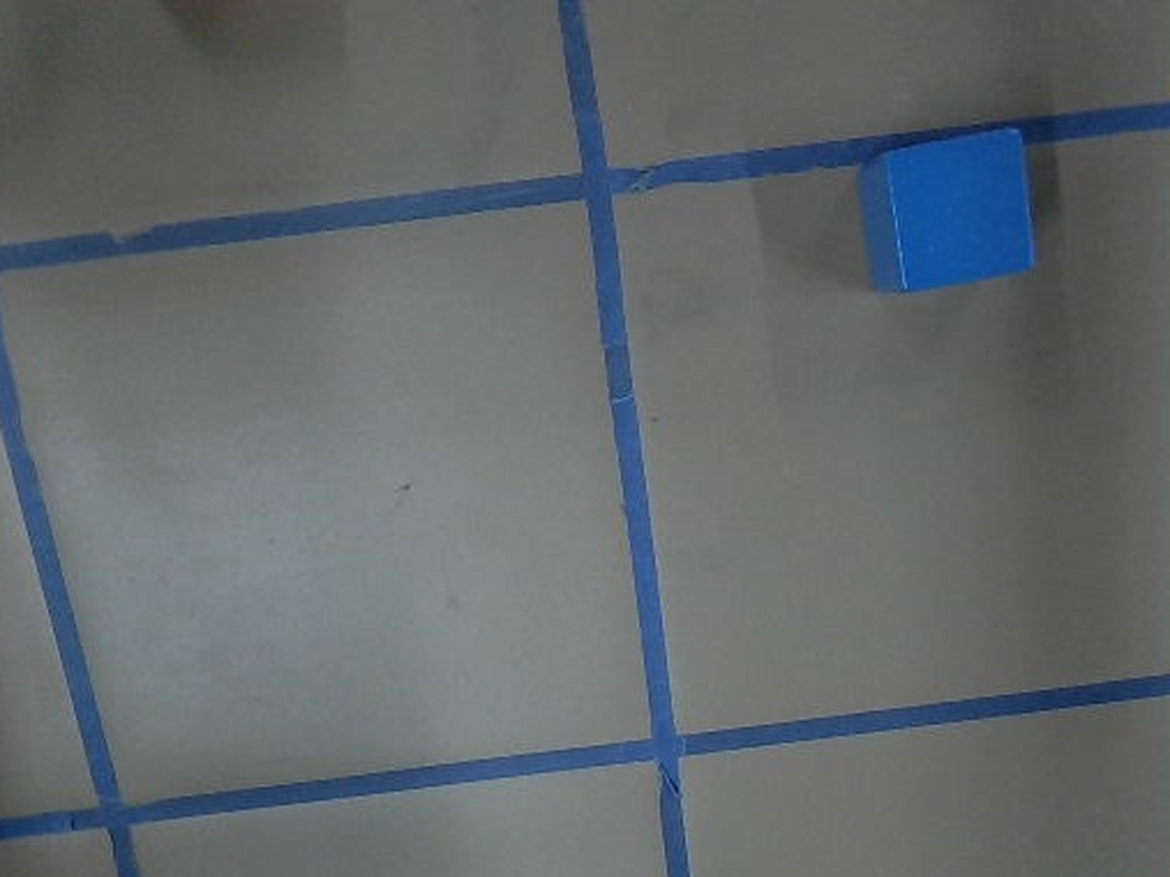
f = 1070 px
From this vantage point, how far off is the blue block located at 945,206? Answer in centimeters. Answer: The camera is 37.9 cm from the blue block located at 945,206.
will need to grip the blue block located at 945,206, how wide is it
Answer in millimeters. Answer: 61 mm
